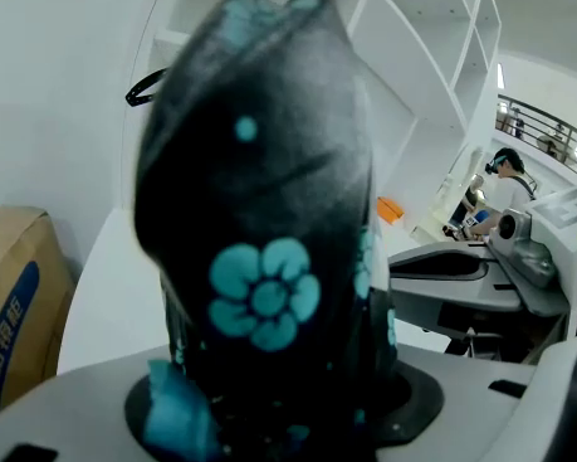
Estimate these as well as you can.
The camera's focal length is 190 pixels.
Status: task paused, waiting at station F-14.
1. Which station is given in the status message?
Station F-14
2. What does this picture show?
A black item with a teal flower pattern is right in front of the camera, in a room with white shelves and a person in the background.
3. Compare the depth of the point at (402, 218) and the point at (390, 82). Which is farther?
the point at (402, 218)
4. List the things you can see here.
A black item with teal flowers, a cardboard box, white shelves, a small orange object, grey and white equipment, a railing and a person.
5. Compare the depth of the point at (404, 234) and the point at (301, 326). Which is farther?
the point at (404, 234)
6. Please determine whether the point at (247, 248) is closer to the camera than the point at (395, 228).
yep
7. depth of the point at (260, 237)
5.7 cm
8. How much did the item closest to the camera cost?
Can't tell from the photo.
